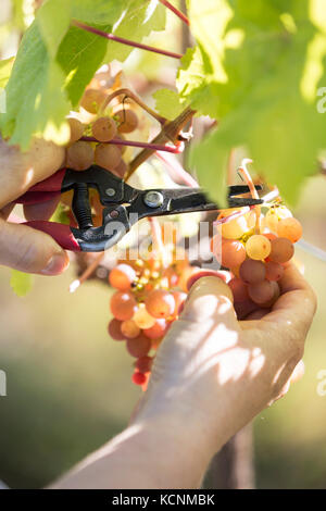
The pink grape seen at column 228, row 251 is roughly 1.5 cm across.
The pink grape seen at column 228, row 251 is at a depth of 48.4 cm.
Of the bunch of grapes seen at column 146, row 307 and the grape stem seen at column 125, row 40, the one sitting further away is the bunch of grapes.
